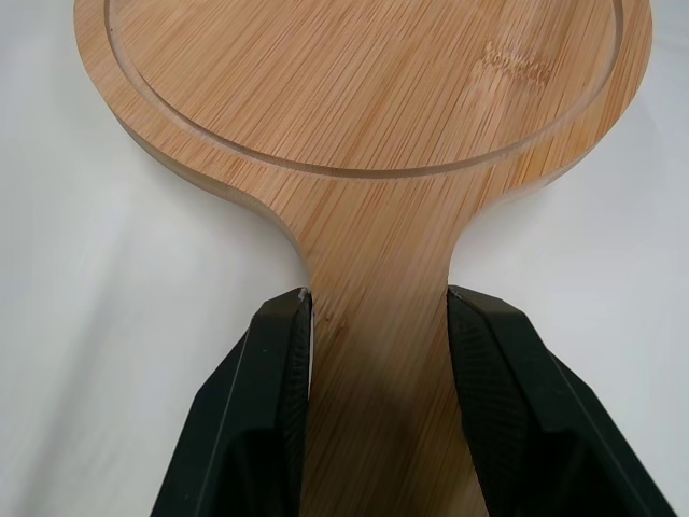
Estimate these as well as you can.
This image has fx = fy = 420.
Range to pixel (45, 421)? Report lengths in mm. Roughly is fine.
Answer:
114 mm
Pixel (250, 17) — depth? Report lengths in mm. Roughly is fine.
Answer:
135 mm
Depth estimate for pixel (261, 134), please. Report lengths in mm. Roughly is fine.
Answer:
114 mm
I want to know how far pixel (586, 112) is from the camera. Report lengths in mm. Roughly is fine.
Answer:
119 mm
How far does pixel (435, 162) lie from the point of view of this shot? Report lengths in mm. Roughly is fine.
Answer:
110 mm
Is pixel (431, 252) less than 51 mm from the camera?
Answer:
no
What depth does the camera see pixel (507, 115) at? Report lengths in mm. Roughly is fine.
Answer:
118 mm
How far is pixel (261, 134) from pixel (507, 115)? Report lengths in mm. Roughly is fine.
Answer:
69 mm
